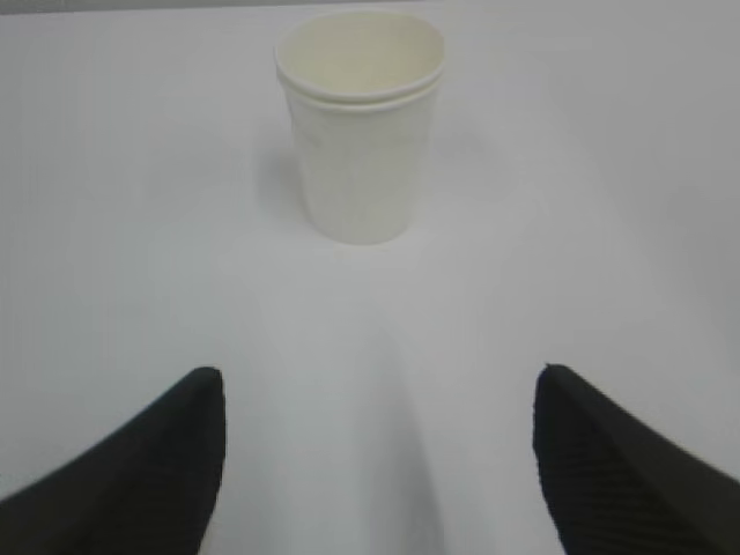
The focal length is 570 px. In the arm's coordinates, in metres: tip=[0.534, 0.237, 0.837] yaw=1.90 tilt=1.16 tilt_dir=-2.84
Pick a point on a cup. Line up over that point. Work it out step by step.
Cup: at (364, 126)
Going straight down, the gripper lands at: (359, 545)
Offset right in the image ≈ -0.006 m
Offset up in the image ≈ 0.122 m
Image right, in the arm's axes = (cos(yaw), sin(yaw)) = (cos(1.90), sin(1.90)) = (-0.323, 0.946)
Image up, in the arm's axes = (-sin(yaw), cos(yaw)) = (-0.946, -0.323)
Move = offset right · image right + offset up · image up = -0.006 · (-0.323, 0.946) + 0.122 · (-0.946, -0.323) = (-0.113, -0.045) m
Target = tip + move = (0.534, 0.237) + (-0.113, -0.045) = (0.421, 0.192) m
Length of the move = √((-0.113)² + (-0.045)²) = 0.122 m
Lined up already (within 0.02 m)? 0.122 ≥ 0.02, so no
